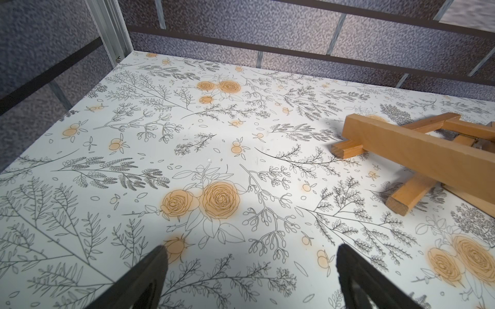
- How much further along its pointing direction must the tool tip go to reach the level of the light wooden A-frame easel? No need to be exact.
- 9 centimeters along the approach axis.
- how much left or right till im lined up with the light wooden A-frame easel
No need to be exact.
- Maybe 19 centimeters to the right.
